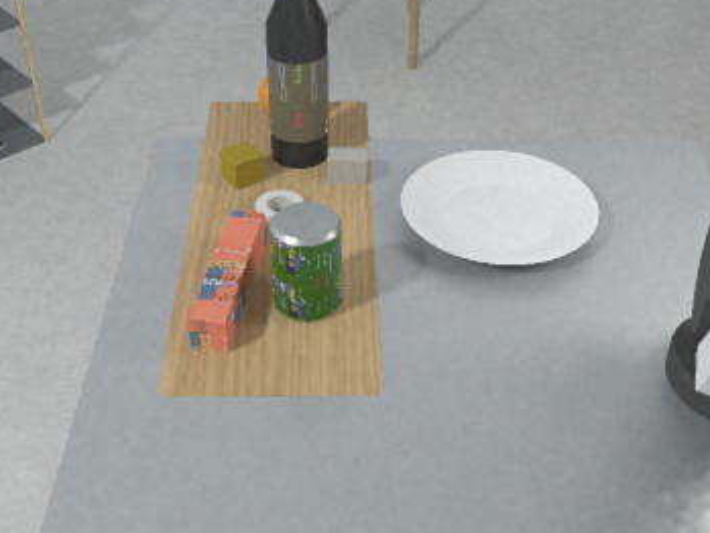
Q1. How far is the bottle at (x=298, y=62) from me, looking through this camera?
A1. 121 cm

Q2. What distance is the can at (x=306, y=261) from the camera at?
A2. 102 cm

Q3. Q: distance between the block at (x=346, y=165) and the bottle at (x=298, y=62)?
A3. 14 cm

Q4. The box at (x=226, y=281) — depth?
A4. 107 cm

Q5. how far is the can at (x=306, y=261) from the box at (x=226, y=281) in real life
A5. 10 cm

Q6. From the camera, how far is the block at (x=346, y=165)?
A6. 127 cm

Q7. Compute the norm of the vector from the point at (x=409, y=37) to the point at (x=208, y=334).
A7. 205 cm

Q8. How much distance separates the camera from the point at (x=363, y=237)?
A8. 120 cm

